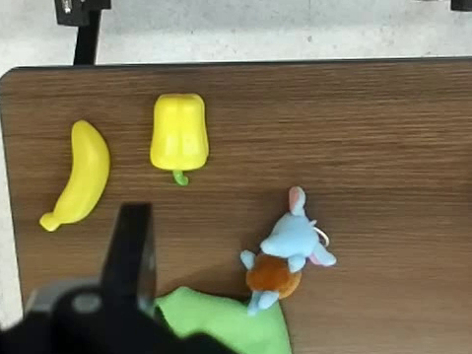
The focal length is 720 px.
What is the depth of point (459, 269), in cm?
63.6
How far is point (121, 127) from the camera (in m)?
0.579
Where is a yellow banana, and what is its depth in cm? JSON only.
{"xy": [89, 167], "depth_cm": 56.8}
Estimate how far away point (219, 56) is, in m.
1.230
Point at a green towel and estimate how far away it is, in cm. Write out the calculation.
Position in the image: (198, 312)
Edge pixels: (172, 293), (291, 350)
Apparent size = sqrt((291 - 172)**2 + (350 - 293)**2) = 132 px
True size ~ 11.9 cm
Depth = focal length * true size / apparent size = 720 * 11.9 / 132 = 64.9 cm
